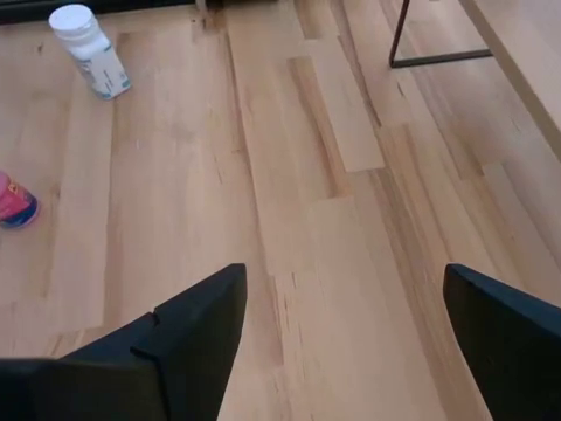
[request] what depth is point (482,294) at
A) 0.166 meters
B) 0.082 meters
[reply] B)
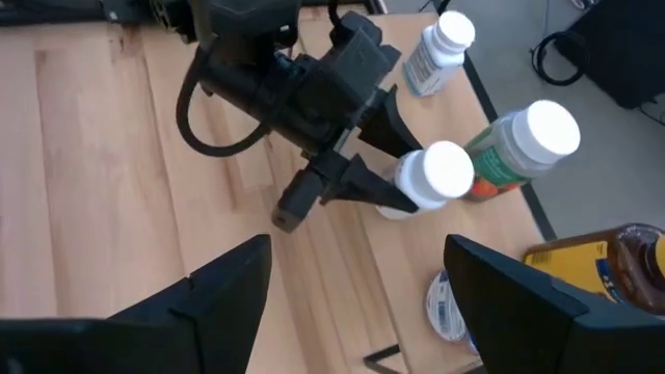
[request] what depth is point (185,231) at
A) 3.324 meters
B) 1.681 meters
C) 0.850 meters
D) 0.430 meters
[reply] D)
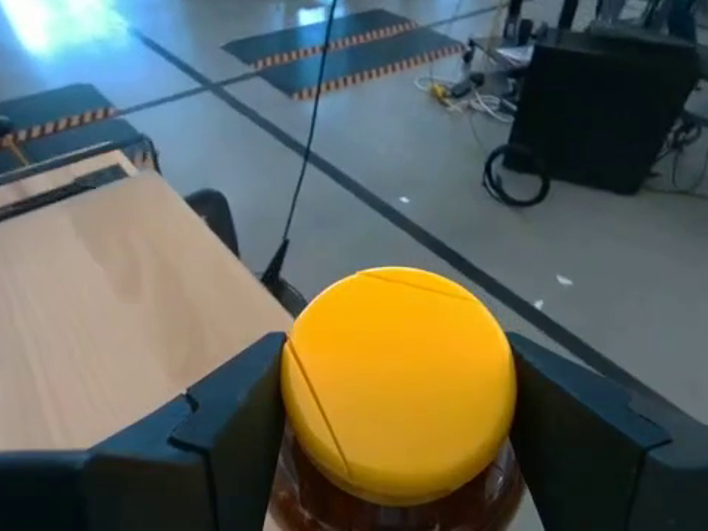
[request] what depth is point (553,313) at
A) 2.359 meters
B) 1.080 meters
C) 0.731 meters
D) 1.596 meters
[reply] D)
